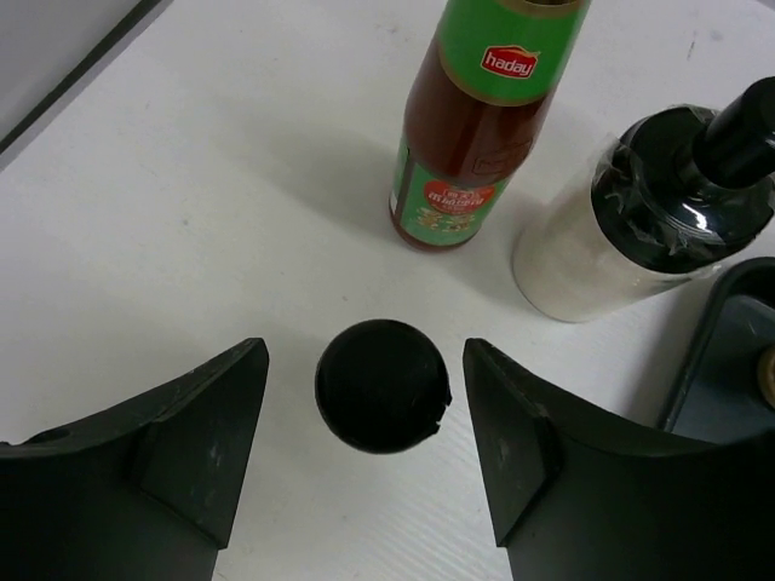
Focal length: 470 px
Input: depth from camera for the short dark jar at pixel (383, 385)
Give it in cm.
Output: 14.2
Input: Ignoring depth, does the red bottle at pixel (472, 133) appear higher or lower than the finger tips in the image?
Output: higher
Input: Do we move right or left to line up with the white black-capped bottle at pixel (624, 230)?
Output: right
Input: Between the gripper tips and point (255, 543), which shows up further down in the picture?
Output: point (255, 543)
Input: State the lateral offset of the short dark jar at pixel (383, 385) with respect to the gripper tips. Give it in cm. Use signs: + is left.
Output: -0.6
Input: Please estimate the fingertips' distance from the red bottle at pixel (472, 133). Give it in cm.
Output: 8.2
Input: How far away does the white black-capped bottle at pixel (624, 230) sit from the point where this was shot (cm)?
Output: 16.9
